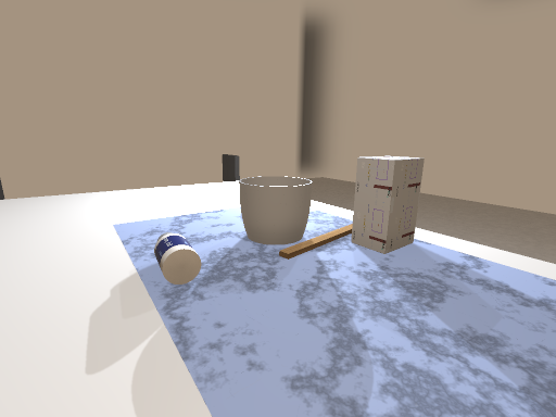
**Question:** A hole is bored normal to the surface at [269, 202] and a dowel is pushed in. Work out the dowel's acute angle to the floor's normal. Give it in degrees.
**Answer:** Approx. 88°

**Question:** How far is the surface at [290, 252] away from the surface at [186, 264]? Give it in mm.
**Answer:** Approx. 148 mm

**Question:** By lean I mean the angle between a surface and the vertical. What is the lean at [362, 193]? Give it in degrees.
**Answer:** Approx. 0°

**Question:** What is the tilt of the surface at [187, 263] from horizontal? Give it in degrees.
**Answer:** Approx. 90°

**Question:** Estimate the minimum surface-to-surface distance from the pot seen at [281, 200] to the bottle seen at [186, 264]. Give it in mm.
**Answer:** Approx. 108 mm

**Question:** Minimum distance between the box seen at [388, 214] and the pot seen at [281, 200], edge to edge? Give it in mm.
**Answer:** Approx. 70 mm

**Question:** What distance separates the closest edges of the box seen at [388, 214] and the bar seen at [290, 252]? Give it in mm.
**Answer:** Approx. 25 mm

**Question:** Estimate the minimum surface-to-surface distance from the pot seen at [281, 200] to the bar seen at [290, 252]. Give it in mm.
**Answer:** Approx. 18 mm

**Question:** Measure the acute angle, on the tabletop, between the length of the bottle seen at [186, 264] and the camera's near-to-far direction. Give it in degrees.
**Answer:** Approx. 31°

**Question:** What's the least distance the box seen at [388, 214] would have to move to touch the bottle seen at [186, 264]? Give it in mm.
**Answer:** Approx. 254 mm

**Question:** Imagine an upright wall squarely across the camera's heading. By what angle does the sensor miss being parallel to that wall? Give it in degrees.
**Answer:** Approx. 14°

